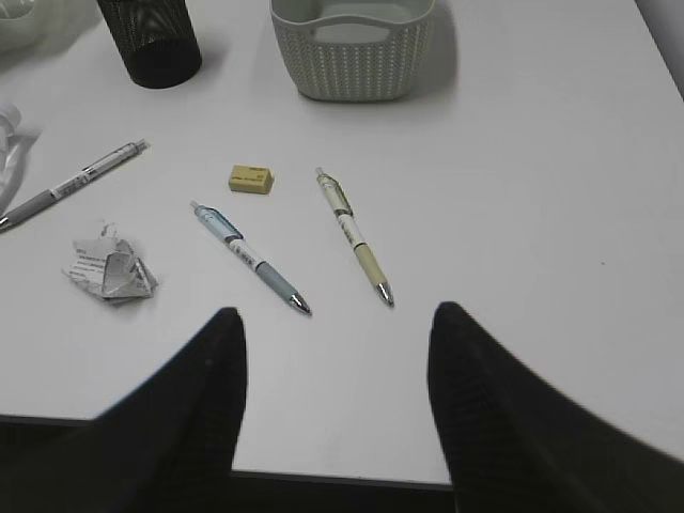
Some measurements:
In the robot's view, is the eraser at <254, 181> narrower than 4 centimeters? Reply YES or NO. YES
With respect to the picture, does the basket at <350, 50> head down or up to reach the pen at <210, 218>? down
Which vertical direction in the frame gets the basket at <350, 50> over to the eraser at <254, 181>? down
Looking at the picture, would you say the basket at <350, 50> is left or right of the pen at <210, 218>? right
